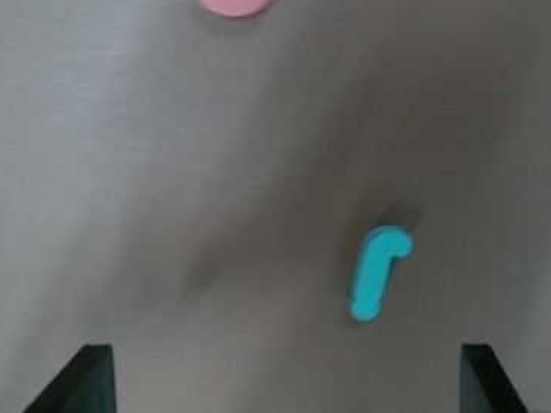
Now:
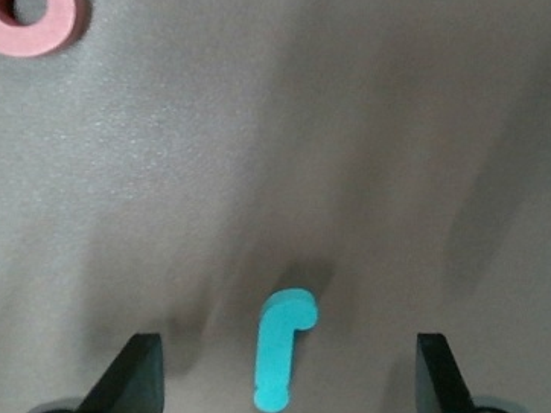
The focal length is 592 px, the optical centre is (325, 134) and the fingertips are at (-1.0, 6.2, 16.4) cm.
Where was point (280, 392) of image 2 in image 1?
[373, 304]
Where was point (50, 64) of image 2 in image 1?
[240, 24]
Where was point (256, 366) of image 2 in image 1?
[355, 281]
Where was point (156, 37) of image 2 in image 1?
[321, 15]
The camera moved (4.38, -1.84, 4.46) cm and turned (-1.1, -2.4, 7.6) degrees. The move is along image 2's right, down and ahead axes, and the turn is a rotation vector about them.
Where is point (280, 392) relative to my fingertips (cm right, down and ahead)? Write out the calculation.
Same point in image 1: (373, 304)
Lens distortion: small
With the camera's turn undone = (373, 304) rotated by (1.1, 2.4, -7.6) degrees = (419, 283)
Shift in x = 419 - 280 = 139 px
Pixels from centre = 419 - 325 = 94 px
Depth = (focal length · move right - pixels from centre · move ahead) / shift = (592 · 4.38 - 94 · 4.46) / 139 = (2592.96 - 419.24) / 139 = 2173.72 / 139 = 15.6 cm
Right of the camera = (x - centre x) · depth / focal length = (280 - 325) · 15.6 / 592 = -1.2 cm
Down from the camera = (y - centre y) · depth / focal length = (392 - 134) · 15.6 / 592 = 6.8 cm
Offset = (right, down, depth) - fingertips = (-1.2, 6.8, 15.6) - (-1.0, 6.2, 16.4) = (-0.2, 0.6, -0.8) cm
Between the fingers? yes
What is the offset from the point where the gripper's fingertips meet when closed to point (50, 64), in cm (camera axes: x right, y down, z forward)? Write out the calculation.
Same point in image 1: (240, 24)
Lens distortion: small
With the camera's turn undone = (240, 24) rotated by (1.1, 2.4, -7.6) degrees = (250, 23)
Shift in x = 250 - 50 = 200 px
Pixels from centre = 250 - 325 = -75 px
Depth = (focal length · move right - pixels from centre · move ahead) / shift = (592 · 4.38 - (-75) · 4.46) / 200 = (2592.96 - (-334.5)) / 200 = 2927.46 / 200 = 14.6 cm
Right of the camera = (x - centre x) · depth / focal length = (50 - 325) · 14.6 / 592 = -6.8 cm
Down from the camera = (y - centre y) · depth / focal length = (64 - 134) · 14.6 / 592 = -1.7 cm
Offset = (right, down, depth) - fingertips = (-6.8, -1.7, 14.6) - (-1.0, 6.2, 16.4) = (-5.8, -7.9, -1.8) cm
Between the fingers? no
